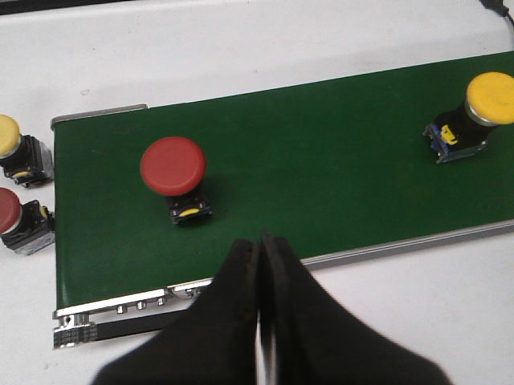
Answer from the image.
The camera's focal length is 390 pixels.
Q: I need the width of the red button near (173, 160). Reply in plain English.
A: 41 mm
